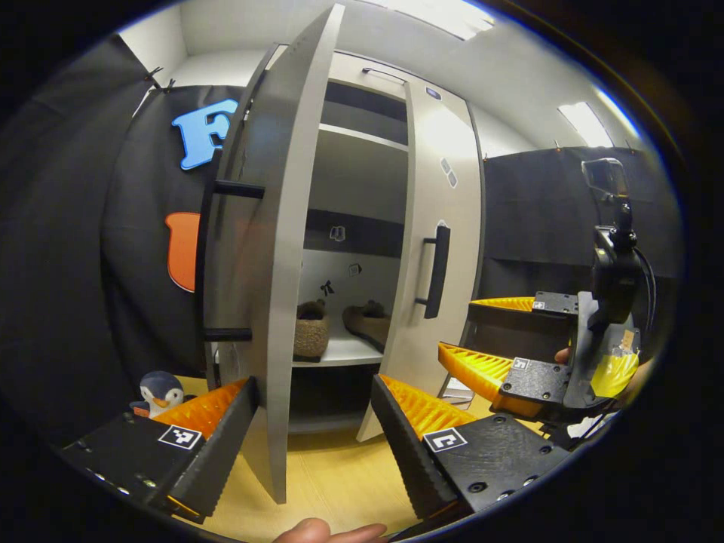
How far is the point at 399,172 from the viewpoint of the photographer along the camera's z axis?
1.724 feet

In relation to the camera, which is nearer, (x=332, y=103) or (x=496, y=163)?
(x=332, y=103)

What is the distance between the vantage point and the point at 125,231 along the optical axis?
45.3 centimetres

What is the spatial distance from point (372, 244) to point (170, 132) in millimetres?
837

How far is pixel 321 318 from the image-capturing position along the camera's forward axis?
47.5cm

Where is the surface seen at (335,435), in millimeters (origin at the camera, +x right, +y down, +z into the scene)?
(-51, 493, 498)

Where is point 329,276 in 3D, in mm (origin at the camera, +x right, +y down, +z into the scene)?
(-88, 15, 658)

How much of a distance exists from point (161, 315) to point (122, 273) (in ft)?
0.69

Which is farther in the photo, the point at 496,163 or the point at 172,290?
the point at 496,163

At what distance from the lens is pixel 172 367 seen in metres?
0.59

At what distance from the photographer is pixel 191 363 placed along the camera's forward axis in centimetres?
62.7

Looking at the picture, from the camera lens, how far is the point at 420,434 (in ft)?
0.26

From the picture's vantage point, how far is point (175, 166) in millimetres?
535

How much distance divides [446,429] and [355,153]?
495mm

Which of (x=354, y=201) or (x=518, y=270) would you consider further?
(x=518, y=270)

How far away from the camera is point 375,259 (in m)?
0.72

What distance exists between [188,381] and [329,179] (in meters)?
0.80

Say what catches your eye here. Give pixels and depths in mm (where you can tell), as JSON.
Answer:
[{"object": "small penguin toy", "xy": [157, 392], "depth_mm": 284}, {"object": "grey shoe cabinet", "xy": [365, 151], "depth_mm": 419}, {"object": "wooden floor", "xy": [327, 483]}]
